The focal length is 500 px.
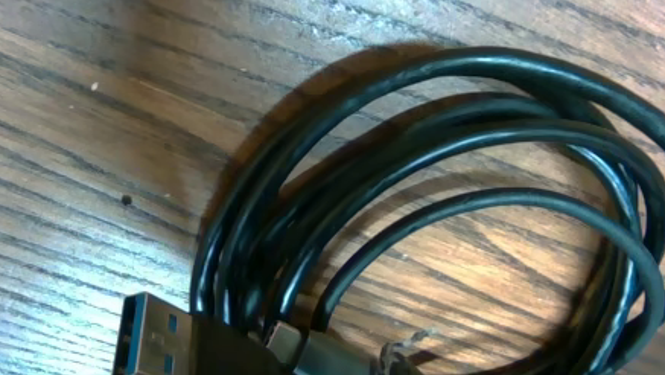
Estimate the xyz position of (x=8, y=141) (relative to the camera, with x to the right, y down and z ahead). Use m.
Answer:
(-0.064, -0.009, 0.092)

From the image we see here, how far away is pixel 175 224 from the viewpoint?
106 millimetres

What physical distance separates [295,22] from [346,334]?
7.7cm

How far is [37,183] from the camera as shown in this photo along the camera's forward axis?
0.315 feet

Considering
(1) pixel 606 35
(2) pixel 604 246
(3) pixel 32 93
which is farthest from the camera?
(2) pixel 604 246

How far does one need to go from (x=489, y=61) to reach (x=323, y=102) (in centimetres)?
3.5

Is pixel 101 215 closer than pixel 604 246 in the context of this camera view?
Yes

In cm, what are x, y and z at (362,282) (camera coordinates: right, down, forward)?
(0.7, 2.3, 12.2)

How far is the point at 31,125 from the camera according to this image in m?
0.092

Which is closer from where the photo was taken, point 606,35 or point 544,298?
point 606,35

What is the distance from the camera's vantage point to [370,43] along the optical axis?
0.336 feet

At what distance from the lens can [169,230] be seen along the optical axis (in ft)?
0.348

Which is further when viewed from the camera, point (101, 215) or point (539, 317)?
point (539, 317)

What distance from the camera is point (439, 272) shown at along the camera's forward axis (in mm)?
126

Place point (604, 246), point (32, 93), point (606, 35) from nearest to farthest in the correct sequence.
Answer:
1. point (32, 93)
2. point (606, 35)
3. point (604, 246)

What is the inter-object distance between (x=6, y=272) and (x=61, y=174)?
26 mm

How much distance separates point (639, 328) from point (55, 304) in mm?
150

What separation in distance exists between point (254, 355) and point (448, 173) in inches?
2.34

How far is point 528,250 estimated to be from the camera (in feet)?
0.428

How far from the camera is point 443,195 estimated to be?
0.119 meters

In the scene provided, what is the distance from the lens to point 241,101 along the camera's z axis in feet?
0.329

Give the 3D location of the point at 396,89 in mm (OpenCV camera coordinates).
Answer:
(13, -20, 104)

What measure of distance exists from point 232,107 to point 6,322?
0.233 feet
